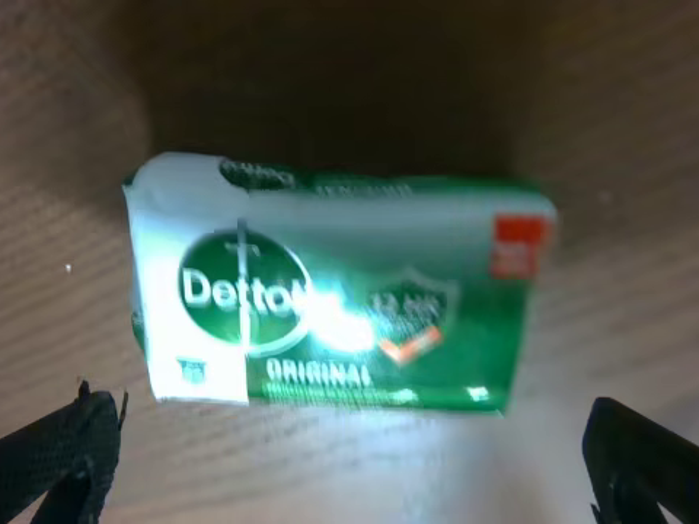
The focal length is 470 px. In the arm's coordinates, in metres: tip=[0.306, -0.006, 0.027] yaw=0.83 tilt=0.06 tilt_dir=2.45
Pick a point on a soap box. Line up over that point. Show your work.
Soap box: at (331, 315)
Where the gripper would land: (349, 397)
Offset right in the image ≈ -0.004 m
Offset up in the image ≈ 0.021 m
Image right, in the arm's axes = (cos(yaw), sin(yaw)) = (cos(0.83), sin(0.83)) = (0.675, 0.738)
Image up, in the arm's axes = (-sin(yaw), cos(yaw)) = (-0.738, 0.675)
Move = offset right × image right + offset up × image up = -0.004 × (0.675, 0.738) + 0.021 × (-0.738, 0.675) = (-0.018, 0.011) m
Target = tip + move = (0.306, -0.006) + (-0.018, 0.011) = (0.288, 0.005) m
Length of the move = √((-0.018)² + 0.011²) = 0.021 m
Lined up before moving (within 0.02 m)? 0.021 ≥ 0.02, so no
